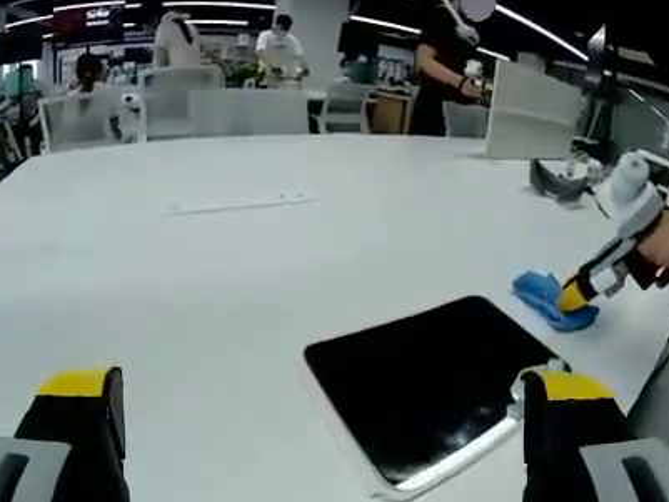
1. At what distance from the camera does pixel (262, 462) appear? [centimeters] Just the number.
21.5
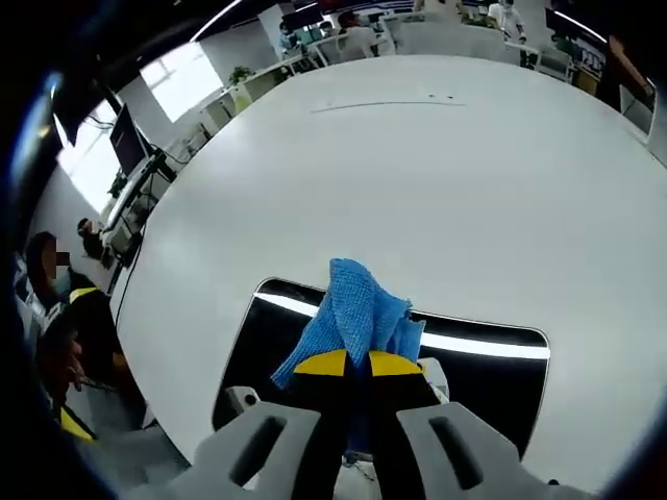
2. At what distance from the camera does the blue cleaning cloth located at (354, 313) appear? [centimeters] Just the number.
11.1
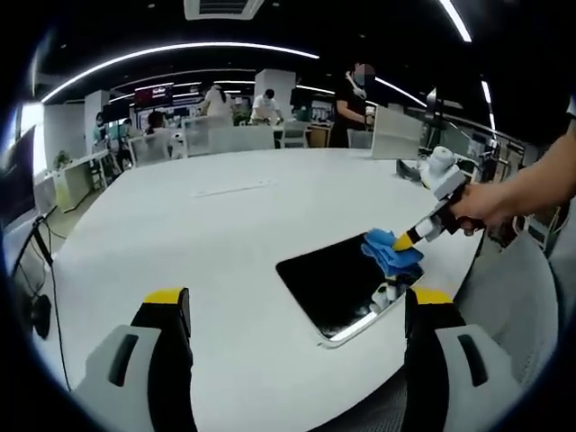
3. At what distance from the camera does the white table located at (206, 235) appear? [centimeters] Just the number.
37.9
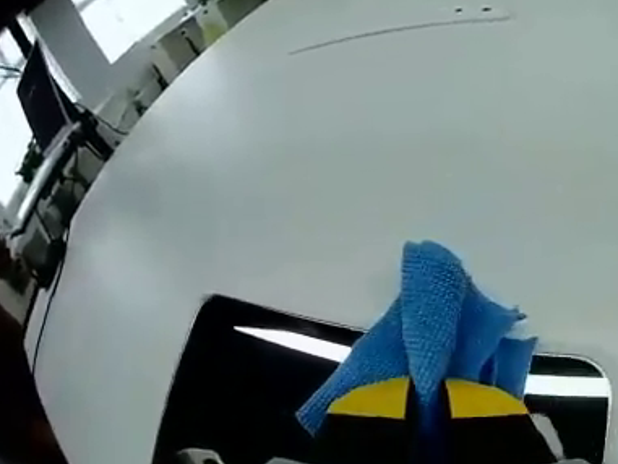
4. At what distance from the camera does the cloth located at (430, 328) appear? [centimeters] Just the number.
10.2
